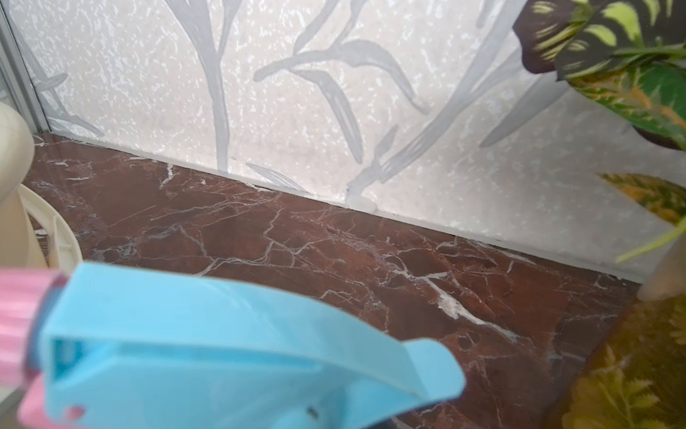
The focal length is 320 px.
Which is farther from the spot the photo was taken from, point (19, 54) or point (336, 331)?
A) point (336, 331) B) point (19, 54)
B
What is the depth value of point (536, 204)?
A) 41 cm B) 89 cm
A
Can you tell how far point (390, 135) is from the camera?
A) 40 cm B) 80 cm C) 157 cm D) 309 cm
A
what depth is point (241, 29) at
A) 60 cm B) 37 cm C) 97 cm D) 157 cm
B
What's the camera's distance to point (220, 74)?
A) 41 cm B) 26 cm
A
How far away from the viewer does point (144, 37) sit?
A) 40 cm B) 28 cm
A
